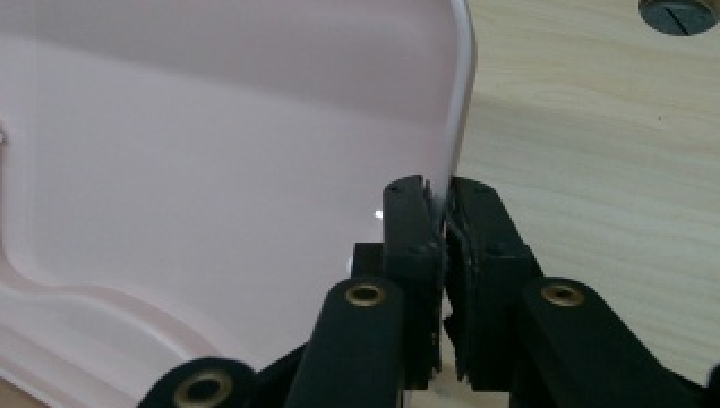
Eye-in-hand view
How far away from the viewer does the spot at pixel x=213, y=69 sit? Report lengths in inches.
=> It's about 7.2 inches away.
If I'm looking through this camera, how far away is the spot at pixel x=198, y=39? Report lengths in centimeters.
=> That's 18.4 centimeters.
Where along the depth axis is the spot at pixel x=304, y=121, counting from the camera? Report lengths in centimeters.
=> Somewhere near 17.1 centimeters.
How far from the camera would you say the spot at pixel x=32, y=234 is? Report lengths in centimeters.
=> It's about 23.8 centimeters away.
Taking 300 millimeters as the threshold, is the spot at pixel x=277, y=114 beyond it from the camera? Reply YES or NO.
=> NO
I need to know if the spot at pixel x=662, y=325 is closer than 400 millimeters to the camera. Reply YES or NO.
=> YES
